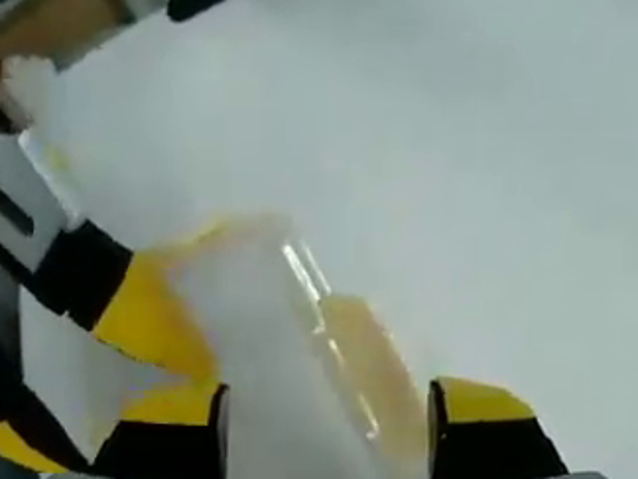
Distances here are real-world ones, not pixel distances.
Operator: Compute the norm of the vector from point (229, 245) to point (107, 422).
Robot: The distance is about 0.143 m.
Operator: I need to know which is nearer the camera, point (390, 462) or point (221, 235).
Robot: I'd say point (390, 462).
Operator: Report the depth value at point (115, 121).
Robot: It's 0.376 m away.
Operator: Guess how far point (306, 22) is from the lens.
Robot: Somewhere near 0.379 m.
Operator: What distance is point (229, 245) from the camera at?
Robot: Looks like 0.264 m.
